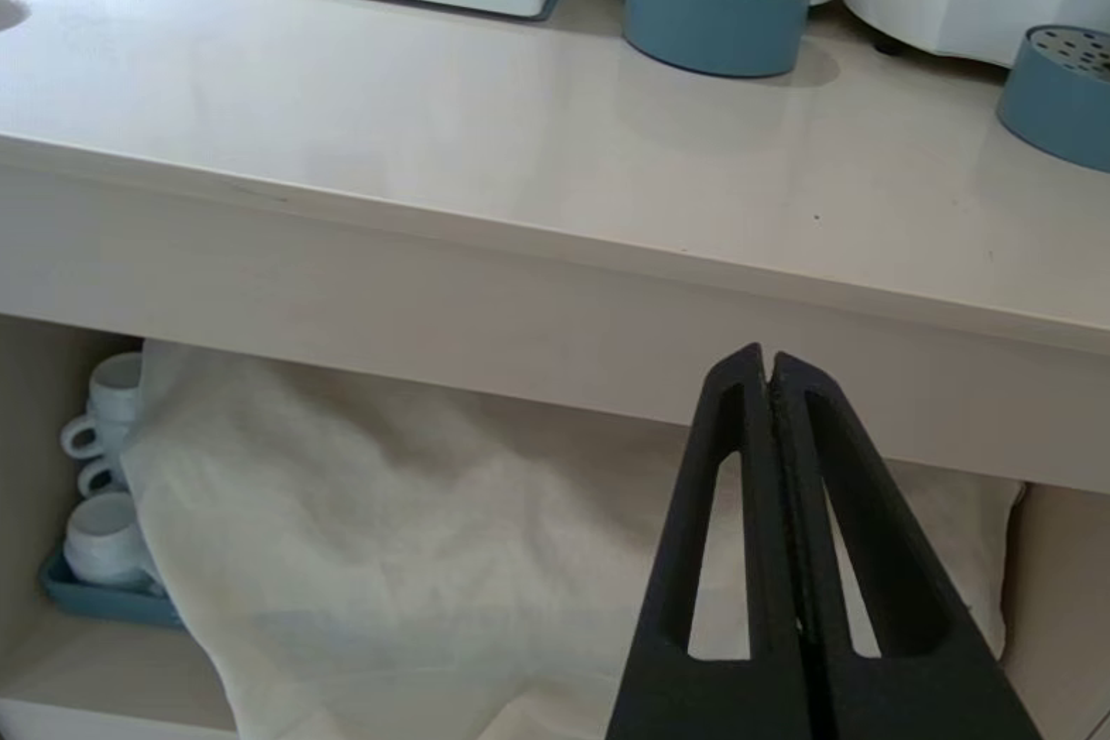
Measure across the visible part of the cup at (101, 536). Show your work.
Actual size: about 7.7 cm
Edge pixels: (88, 499), (120, 588)
Size in the image = sqrt((120 - 88)^2 + (588 - 499)^2) = 95 px
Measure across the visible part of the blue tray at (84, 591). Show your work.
Actual size: about 10.6 cm
Edge pixels: (41, 573), (164, 626)
Size in the image = sqrt((164 - 41)^2 + (626 - 573)^2) = 134 px
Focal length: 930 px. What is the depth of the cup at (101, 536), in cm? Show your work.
Distance from the camera = focal length * actual size / size in the image = 930 * 7.7 / 95 = 75.4 cm
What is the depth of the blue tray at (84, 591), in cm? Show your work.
Distance from the camera = focal length * actual size / size in the image = 930 * 10.6 / 134 = 73.6 cm
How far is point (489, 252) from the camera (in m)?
0.41
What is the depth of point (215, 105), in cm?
43.8
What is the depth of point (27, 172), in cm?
40.0
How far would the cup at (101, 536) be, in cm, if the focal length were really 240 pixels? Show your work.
Distance from the camera = focal length * actual size / size in the image = 240 * 7.7 / 95 = 19.5 cm
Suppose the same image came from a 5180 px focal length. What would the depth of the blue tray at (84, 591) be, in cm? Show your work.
Distance from the camera = focal length * actual size / size in the image = 5180 * 10.6 / 134 = 409.8 cm
